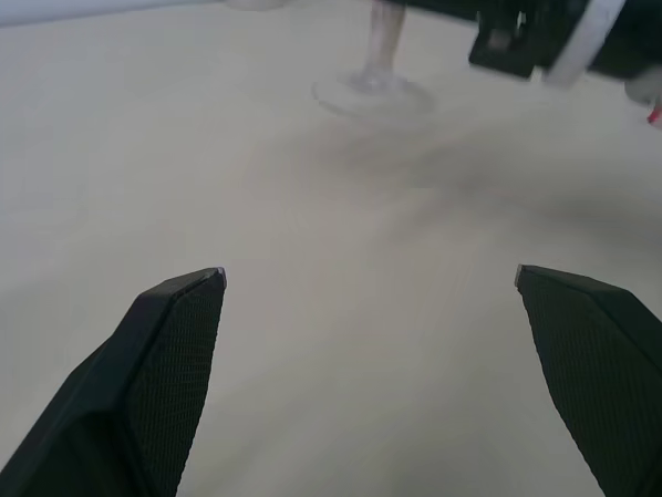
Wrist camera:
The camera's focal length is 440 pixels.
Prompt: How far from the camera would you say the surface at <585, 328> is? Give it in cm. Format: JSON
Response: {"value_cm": 7.6}

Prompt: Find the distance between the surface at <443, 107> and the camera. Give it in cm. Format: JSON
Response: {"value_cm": 36.2}

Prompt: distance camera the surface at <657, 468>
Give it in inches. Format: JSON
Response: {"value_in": 2.4}

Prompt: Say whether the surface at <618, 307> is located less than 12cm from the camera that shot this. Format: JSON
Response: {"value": true}

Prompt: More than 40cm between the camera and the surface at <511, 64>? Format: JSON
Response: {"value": false}

